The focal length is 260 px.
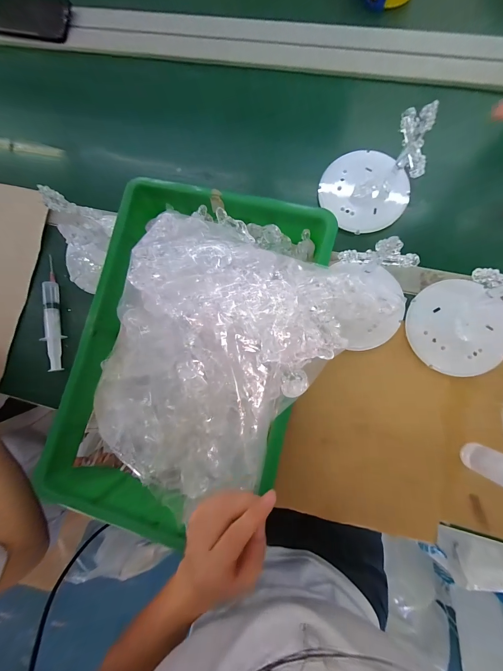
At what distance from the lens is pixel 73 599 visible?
836 millimetres

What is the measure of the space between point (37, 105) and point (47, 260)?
39.4 centimetres

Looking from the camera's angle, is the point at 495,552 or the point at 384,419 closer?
the point at 384,419

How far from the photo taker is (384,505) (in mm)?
348

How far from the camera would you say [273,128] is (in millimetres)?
564

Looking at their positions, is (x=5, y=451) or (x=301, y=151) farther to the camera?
(x=301, y=151)

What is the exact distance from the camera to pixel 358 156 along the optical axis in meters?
0.399

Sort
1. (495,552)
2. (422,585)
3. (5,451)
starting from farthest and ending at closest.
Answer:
(422,585) → (495,552) → (5,451)

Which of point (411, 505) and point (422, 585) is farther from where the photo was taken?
point (422, 585)

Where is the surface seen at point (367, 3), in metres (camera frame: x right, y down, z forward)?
(0.192, -0.548, 0.426)

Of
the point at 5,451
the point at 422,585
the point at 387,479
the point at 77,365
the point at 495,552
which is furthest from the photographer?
the point at 422,585

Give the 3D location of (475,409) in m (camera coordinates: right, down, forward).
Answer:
(0.298, 0.099, 0.345)

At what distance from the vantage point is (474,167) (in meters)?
0.460

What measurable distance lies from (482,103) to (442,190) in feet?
0.415

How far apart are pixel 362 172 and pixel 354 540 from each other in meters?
0.596

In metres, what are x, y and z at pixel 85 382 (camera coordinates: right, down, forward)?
(-0.213, 0.060, 0.332)

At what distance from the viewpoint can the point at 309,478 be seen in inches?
14.12

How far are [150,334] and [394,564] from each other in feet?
3.399

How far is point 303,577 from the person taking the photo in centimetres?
39.5

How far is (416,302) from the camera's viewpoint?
36.0cm

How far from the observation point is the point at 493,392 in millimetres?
341

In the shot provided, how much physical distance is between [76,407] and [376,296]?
423mm

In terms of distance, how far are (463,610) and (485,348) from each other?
90.3 centimetres
